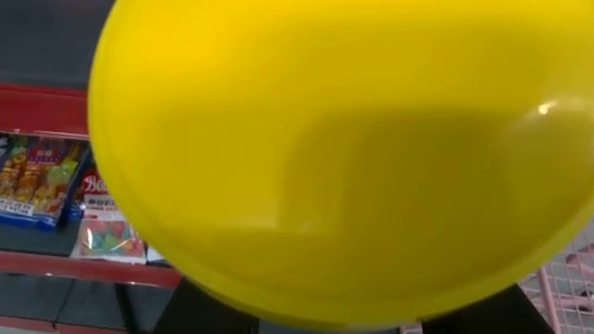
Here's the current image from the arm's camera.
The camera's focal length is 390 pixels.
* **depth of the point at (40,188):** 0.68 m
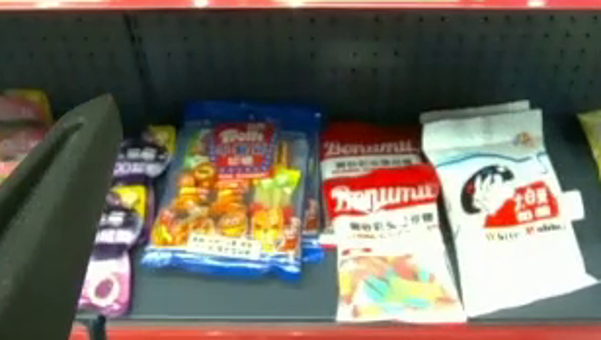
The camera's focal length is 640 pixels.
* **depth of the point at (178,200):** 0.68 m
